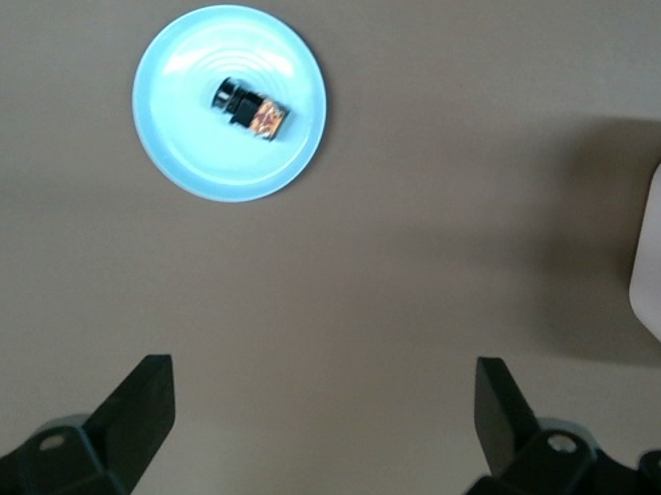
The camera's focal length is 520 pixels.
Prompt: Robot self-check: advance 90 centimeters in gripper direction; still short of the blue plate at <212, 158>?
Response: no

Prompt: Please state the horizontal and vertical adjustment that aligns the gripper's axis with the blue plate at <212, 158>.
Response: 0.134 meters to the left, then 0.064 meters up

